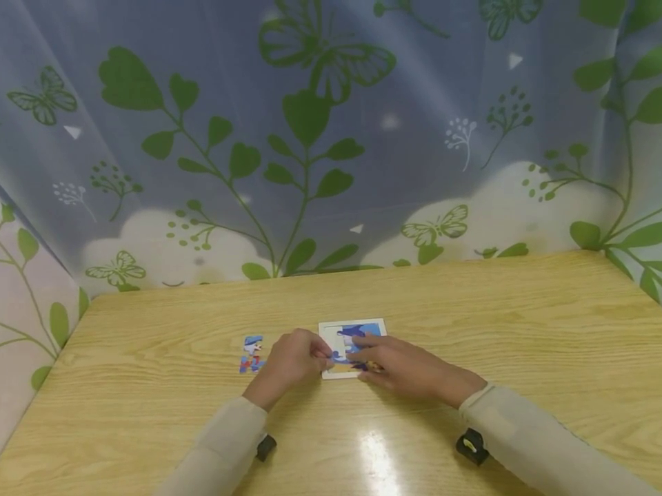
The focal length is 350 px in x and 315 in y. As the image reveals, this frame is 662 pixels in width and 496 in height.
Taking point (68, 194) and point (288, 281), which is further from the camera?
point (288, 281)

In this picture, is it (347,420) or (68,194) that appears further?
(68,194)

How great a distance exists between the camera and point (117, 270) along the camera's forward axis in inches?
25.43

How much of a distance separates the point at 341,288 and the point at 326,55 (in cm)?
41.8

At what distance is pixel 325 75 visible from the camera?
442mm

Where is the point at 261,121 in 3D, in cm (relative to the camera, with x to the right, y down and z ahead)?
(-9.8, -19.6, 47.7)

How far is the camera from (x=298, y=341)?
1.544 ft

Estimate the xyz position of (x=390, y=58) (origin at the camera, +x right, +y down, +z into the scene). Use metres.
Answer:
(0.069, -0.251, 0.425)

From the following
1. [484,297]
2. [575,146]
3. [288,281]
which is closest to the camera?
[575,146]

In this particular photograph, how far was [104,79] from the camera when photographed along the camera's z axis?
42.1 centimetres

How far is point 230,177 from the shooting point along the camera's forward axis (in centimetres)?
53.0

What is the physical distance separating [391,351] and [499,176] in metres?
0.362

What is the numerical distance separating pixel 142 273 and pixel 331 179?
1.402ft

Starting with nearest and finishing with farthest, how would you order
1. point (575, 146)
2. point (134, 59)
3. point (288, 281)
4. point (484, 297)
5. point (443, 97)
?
point (134, 59) → point (443, 97) → point (575, 146) → point (484, 297) → point (288, 281)

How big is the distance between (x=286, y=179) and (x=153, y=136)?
0.204m

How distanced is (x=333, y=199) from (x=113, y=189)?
0.358 m

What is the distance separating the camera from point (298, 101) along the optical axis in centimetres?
46.5

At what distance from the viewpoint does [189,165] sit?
0.508m

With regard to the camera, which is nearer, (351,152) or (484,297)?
(351,152)

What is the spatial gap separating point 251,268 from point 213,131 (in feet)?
0.975

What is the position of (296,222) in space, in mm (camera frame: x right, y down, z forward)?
(-61, -50, 603)

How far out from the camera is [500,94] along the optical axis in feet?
1.651

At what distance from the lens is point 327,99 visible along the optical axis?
46.4cm
